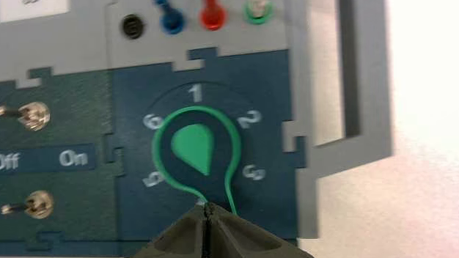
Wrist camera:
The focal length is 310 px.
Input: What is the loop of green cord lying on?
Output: the dark blue panel
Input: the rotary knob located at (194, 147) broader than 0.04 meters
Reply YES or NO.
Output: NO.
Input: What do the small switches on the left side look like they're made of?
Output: shiny metal
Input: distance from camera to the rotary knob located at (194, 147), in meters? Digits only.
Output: 0.147
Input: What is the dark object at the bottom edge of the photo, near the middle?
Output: It is the end of the robot's or hand-held gripper.
